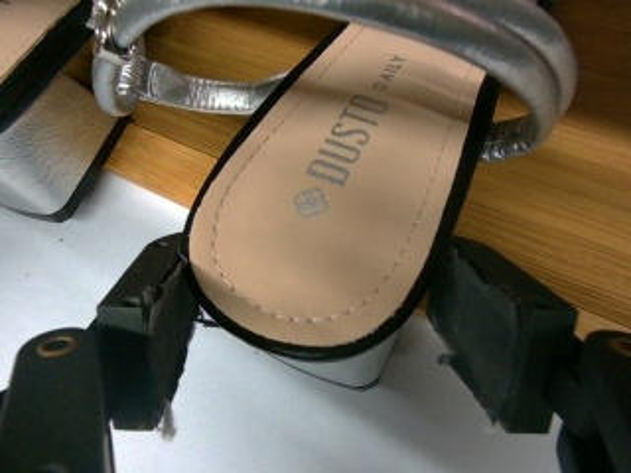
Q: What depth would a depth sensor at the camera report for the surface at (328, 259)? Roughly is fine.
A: 4 inches
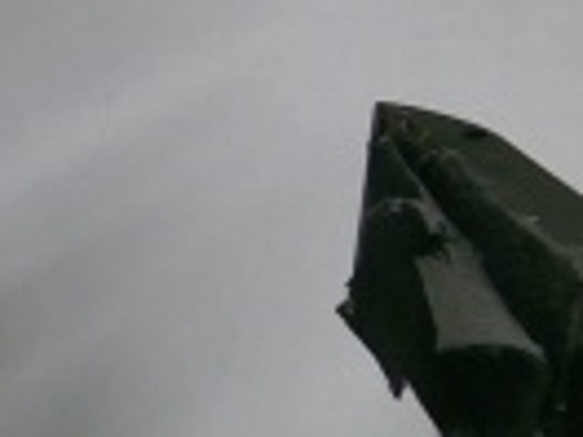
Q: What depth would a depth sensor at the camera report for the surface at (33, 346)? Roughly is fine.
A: 6 inches
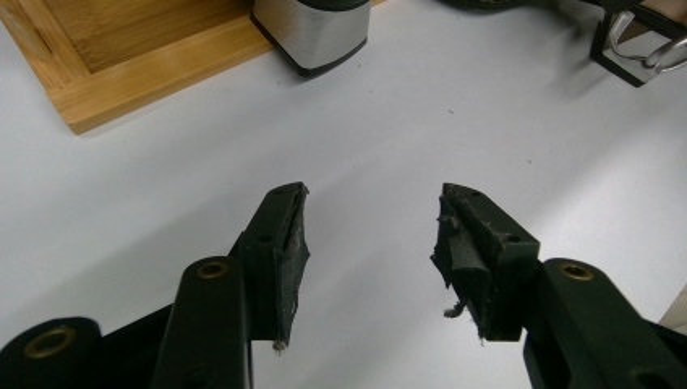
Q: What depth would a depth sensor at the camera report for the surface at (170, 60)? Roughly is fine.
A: 7 inches
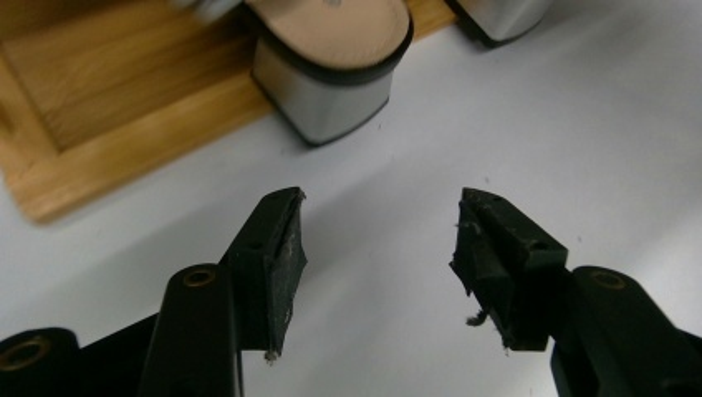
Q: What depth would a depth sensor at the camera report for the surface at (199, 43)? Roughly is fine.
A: 7 inches
